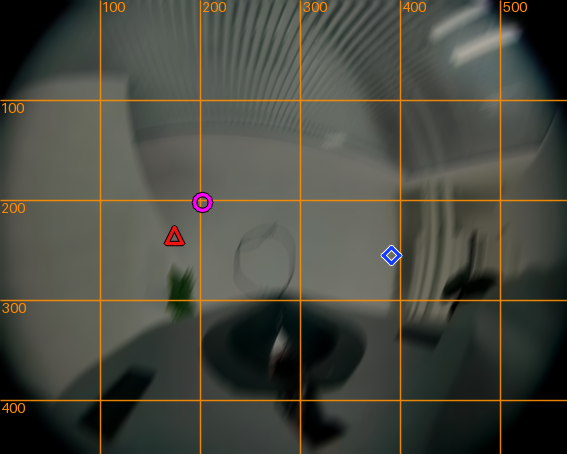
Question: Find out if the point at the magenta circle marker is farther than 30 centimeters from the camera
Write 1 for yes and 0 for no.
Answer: 1

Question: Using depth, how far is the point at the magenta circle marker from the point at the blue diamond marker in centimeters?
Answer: 170.7 centimeters

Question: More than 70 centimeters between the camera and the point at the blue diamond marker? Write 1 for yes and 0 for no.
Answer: 1

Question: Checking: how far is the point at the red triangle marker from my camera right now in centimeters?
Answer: 54.1 centimeters

